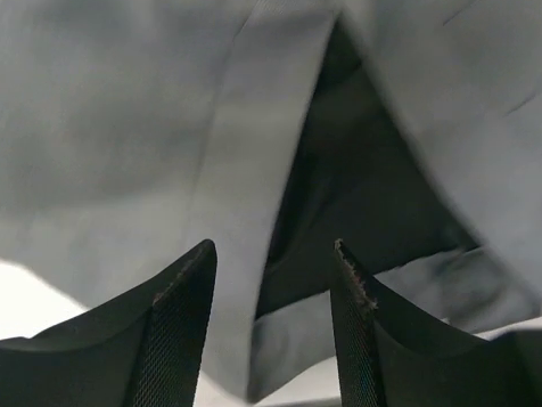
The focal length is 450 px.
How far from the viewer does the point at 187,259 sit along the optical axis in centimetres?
12.6

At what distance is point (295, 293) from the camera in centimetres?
24.1

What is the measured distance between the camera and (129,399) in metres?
0.070

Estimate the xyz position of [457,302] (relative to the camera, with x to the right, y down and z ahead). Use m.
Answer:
(0.103, 0.055, 0.244)

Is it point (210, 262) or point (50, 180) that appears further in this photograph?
point (50, 180)

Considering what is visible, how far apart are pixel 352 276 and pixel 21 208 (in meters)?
0.173

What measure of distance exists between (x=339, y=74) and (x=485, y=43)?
67 millimetres

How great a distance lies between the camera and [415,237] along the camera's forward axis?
0.235 meters

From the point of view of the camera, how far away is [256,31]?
173 mm

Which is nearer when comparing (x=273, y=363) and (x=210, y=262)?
(x=210, y=262)

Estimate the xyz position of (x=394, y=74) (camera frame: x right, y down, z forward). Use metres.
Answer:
(0.053, -0.055, 0.189)

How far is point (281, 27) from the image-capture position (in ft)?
0.564

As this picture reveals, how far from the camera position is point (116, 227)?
225 mm

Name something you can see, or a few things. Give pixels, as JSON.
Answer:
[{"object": "clothing", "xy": [93, 66]}]

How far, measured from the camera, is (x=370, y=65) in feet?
0.607

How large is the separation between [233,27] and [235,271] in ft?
0.384

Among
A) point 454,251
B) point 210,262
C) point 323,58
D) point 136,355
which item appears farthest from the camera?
point 454,251

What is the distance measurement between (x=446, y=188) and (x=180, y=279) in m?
0.156
